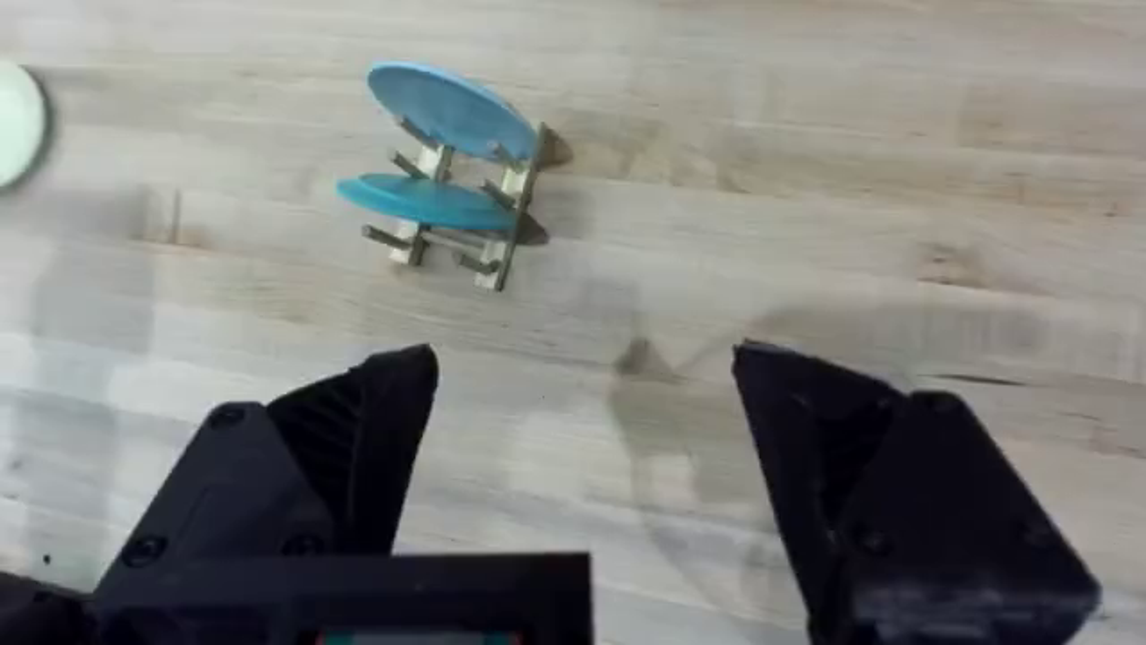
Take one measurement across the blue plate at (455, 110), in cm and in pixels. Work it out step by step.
True size ≈ 10.7 cm
Edge pixels: (372, 73), (534, 148)
Size in the image = sqrt((534 - 372)^2 + (148 - 73)^2) = 179 px
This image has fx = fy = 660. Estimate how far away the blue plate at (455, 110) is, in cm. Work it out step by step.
Distance = focal length * true size / size in the image = 660 * 10.7 / 179 = 39.5 cm
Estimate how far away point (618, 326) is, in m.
0.460
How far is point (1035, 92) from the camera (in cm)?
41.9
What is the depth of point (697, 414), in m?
0.447
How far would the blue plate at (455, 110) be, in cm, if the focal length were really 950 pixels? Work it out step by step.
Distance = focal length * true size / size in the image = 950 * 10.7 / 179 = 56.8 cm
